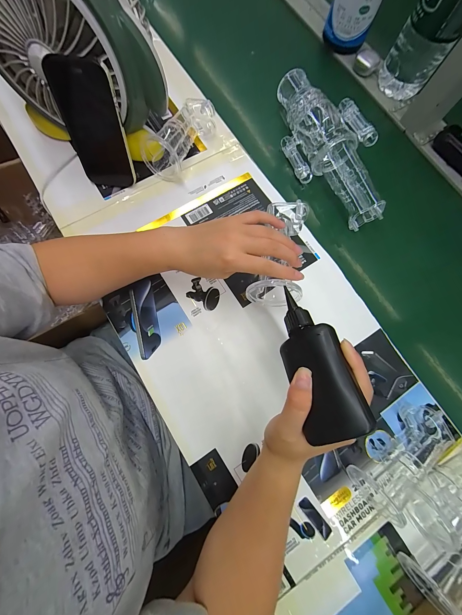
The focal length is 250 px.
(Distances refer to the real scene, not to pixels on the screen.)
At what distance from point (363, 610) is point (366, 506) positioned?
0.106 metres

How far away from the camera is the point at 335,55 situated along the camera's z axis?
0.505 meters

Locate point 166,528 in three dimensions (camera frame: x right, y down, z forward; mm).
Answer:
(-107, 362, 408)

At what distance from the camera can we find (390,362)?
1.214 ft

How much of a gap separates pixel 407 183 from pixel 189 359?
1.946ft

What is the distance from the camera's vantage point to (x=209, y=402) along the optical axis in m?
0.344

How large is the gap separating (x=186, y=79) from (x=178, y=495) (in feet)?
2.549

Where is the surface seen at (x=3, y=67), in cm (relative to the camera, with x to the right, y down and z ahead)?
(-30.6, -32.3, 33.0)

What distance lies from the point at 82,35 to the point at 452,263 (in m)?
0.749

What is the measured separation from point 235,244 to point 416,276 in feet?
1.855

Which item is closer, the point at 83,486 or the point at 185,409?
the point at 83,486

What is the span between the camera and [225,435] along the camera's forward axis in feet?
1.092

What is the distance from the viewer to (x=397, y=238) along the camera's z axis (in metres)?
0.603

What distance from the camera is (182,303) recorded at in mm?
370

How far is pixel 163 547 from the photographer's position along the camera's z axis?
1.346ft

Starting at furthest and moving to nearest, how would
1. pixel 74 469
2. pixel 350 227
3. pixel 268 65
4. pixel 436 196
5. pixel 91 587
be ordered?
pixel 268 65 > pixel 436 196 > pixel 350 227 > pixel 74 469 > pixel 91 587

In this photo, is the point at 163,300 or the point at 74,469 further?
the point at 163,300

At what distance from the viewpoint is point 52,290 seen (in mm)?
312

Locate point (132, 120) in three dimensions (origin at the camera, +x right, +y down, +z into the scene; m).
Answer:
(-0.144, -0.274, 0.359)

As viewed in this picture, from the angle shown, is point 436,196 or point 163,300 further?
point 436,196

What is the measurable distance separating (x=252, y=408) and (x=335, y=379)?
0.566 feet

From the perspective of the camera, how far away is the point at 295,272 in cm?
27.5

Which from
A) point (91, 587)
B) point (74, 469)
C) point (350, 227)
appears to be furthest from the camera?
point (350, 227)
